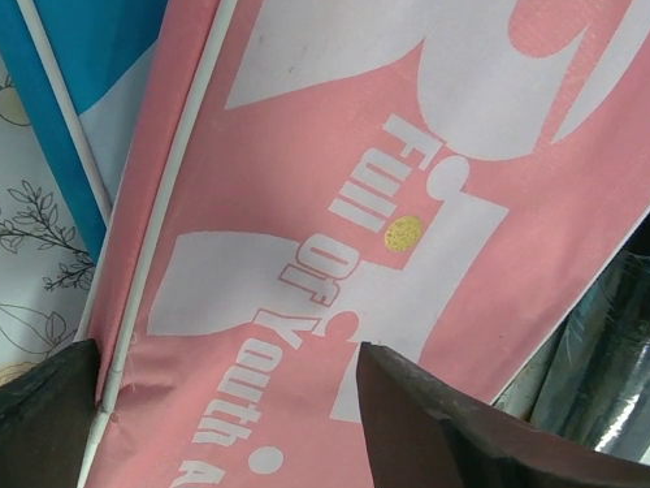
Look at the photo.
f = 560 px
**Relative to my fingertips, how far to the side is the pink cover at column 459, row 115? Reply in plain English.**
2.3 inches to the right, approximately.

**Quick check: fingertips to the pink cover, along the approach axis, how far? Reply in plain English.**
The pink cover is 1.7 inches ahead.

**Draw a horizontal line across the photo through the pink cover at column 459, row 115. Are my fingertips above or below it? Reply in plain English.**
In the photo, the fingertips are below the pink cover at column 459, row 115.

